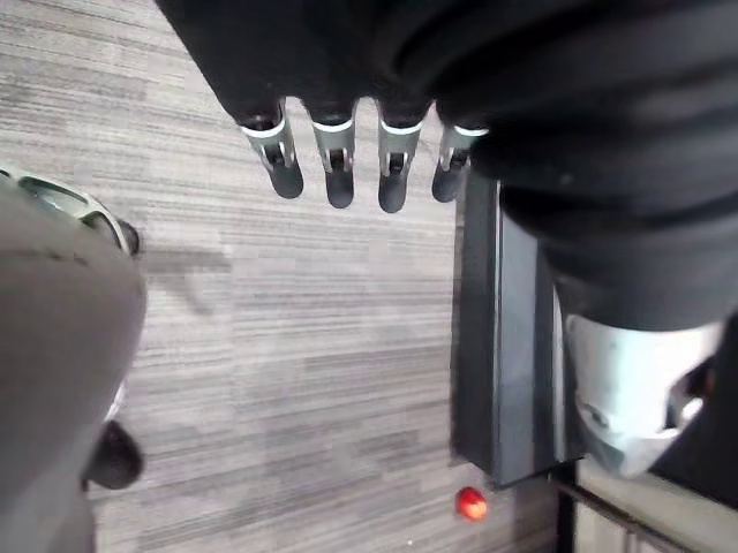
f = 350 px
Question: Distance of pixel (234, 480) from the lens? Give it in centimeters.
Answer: 58.0 centimeters

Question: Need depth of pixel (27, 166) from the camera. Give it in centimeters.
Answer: 45.9 centimeters

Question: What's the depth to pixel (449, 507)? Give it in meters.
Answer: 0.767 meters

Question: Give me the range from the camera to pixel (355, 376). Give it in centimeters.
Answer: 66.7 centimeters

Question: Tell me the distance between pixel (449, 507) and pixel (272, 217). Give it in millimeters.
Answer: 711 millimeters

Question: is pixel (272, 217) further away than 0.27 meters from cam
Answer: yes

